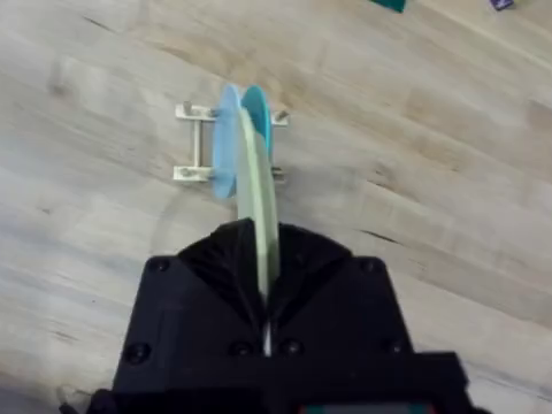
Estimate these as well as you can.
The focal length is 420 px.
Find the distance between point (145, 73) and the camera. No need to be exact. Spell it out.
Eighteen inches
Distance between point (70, 115) and point (396, 35) please
No need to be exact. Spell it out.
Fifteen inches
Depth reading at point (378, 53)? No need to be exact. Spell it out.
Twenty inches
What's the camera depth reading for point (365, 45)? No need to be exact. Spell it out.
Twenty inches
